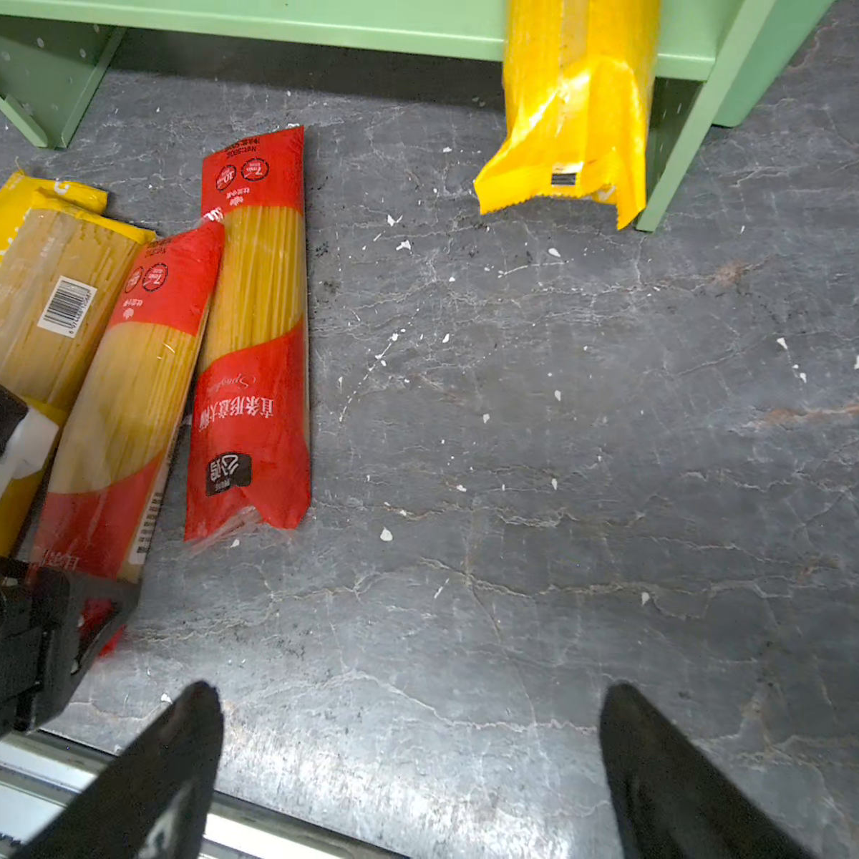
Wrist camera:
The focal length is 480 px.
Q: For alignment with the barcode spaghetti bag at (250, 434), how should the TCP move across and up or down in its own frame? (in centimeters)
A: The sideways and vertical offset from the gripper's axis to the barcode spaghetti bag at (250, 434) is 10.4cm to the left and 4.4cm down.
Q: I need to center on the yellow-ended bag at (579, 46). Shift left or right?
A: right
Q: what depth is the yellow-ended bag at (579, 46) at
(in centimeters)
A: The camera is 18.3cm from the yellow-ended bag at (579, 46).
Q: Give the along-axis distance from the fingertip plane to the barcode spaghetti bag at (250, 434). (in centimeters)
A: The barcode spaghetti bag at (250, 434): 19.6cm.
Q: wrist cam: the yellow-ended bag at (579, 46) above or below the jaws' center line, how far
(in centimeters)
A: 12.8cm up in the tool frame.
